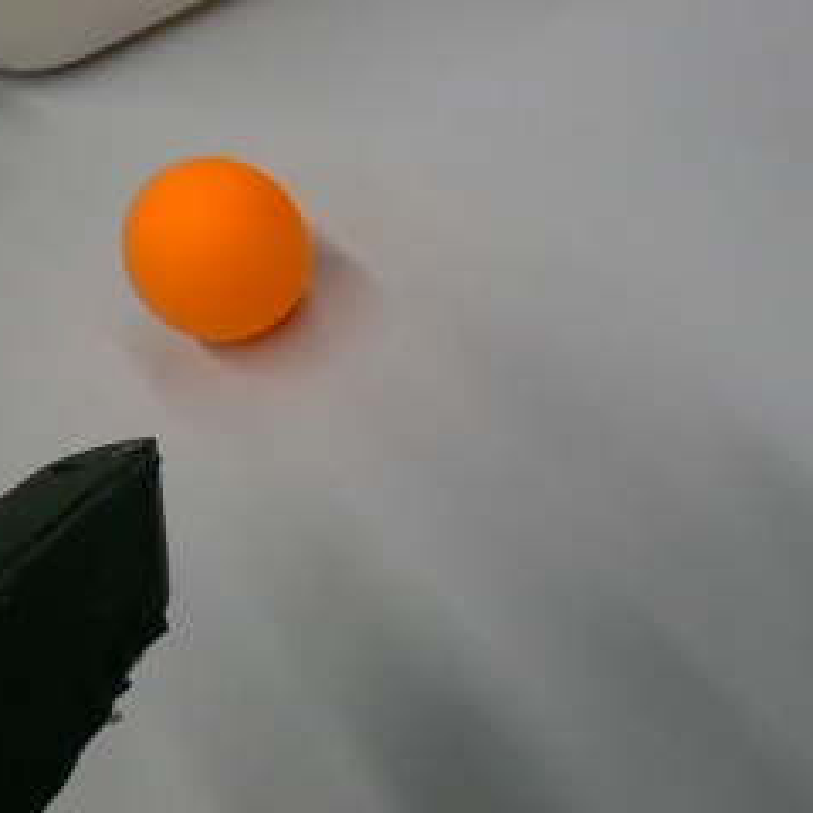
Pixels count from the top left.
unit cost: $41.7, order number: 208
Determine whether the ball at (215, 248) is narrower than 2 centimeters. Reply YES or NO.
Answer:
NO
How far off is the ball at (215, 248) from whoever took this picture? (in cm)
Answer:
Roughly 14.9 centimeters.
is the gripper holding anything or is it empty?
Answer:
not holding anything
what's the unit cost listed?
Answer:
$41.7
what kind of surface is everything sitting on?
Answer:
a plain, pale grey or white surface
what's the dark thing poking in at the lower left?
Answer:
it looks like the tip of the gripper's finger, dark with a ragged edge.
